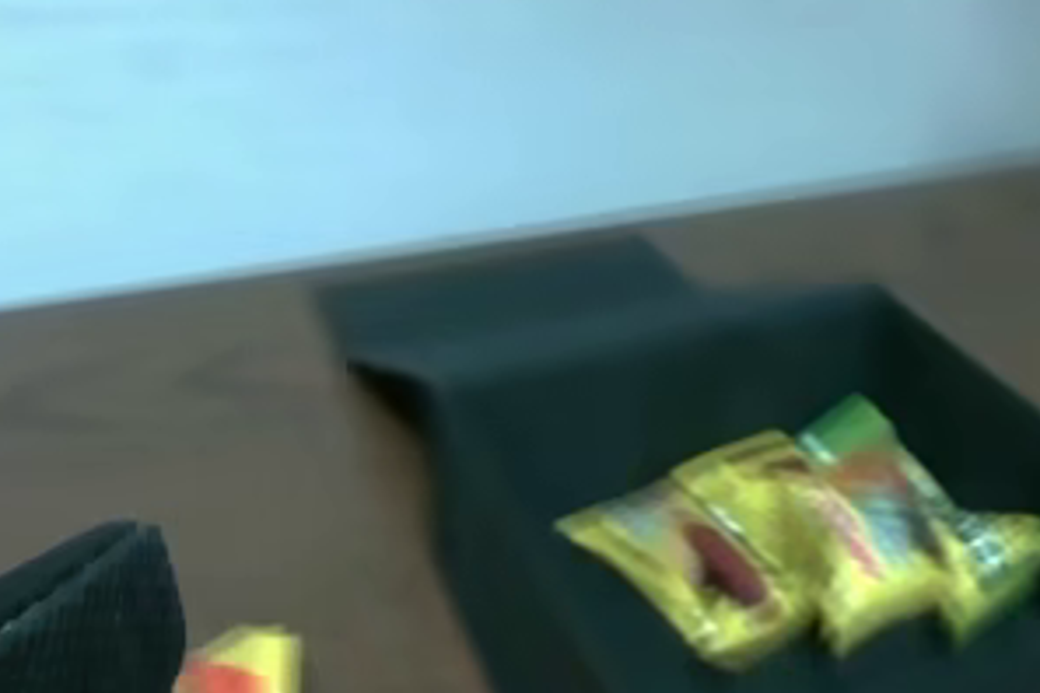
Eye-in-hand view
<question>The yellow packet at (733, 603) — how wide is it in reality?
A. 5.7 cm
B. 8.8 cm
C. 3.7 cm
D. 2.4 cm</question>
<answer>C. 3.7 cm</answer>
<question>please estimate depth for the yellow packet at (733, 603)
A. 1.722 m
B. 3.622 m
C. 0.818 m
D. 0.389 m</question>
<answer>D. 0.389 m</answer>
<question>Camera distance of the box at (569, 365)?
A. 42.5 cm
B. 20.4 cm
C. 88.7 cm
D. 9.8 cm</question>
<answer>A. 42.5 cm</answer>
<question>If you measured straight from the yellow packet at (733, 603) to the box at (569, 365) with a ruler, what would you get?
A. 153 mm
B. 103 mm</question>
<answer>B. 103 mm</answer>
